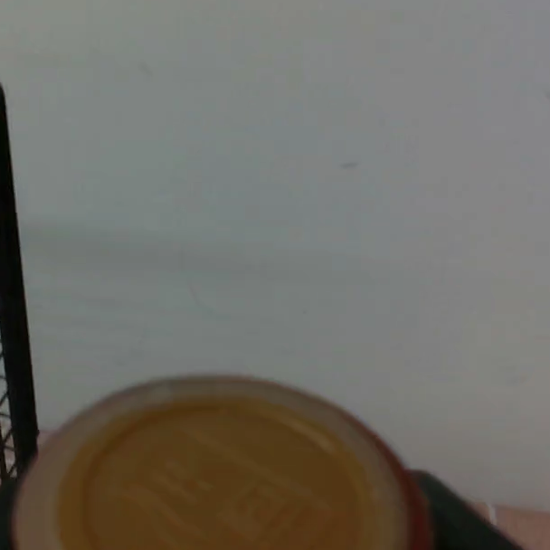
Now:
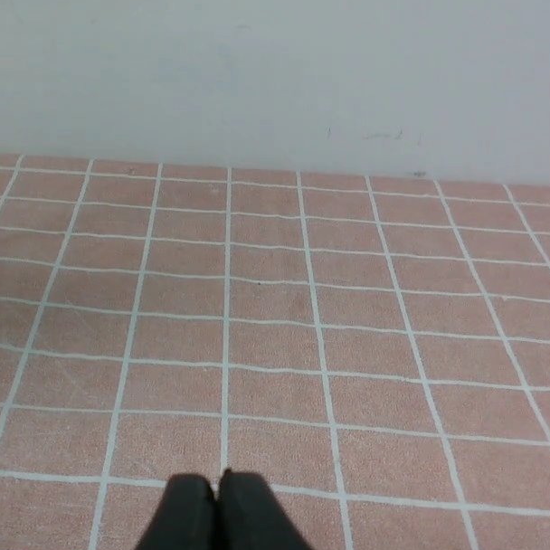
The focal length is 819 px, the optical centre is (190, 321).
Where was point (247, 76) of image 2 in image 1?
[544, 402]
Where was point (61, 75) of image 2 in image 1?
[260, 369]
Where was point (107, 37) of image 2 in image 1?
[333, 333]
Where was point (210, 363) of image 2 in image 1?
out of view
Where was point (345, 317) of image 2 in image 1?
out of view
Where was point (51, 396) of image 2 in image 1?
out of view
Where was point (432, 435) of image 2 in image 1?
out of view
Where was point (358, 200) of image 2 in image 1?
out of view
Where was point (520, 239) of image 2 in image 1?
out of view
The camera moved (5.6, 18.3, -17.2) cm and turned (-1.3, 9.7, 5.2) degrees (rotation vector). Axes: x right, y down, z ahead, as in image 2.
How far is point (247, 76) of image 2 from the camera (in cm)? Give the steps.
Match in image 1: (544, 402)
Lens distortion: small
Corrected for the turn = (544, 402) rotated by (1.3, -9.7, -5.2) degrees = (394, 355)
Parallax in y = 355 - 76 = 279 px
Pixels from centre = 355 - 321 = 34 px
Depth = (focal length × move down - pixels from centre × move ahead) / parallax = (819 × 18.3 - 34 × (-17.2)) / 279 = (14987.7 - (-584.8)) / 279 = 15572.5 / 279 = 55.8 cm
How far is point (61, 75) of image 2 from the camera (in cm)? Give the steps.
Match in image 1: (260, 369)
Lens distortion: small
Corrected for the turn = (260, 369) rotated by (1.3, -9.7, -5.2) degrees = (124, 350)
Parallax in y = 350 - 75 = 275 px
Pixels from centre = 350 - 321 = 29 px
Depth = (focal length × move down - pixels from centre × move ahead) / parallax = (819 × 18.3 - 29 × (-17.2)) / 275 = (14987.7 - (-498.8)) / 275 = 15486.5 / 275 = 56.3 cm
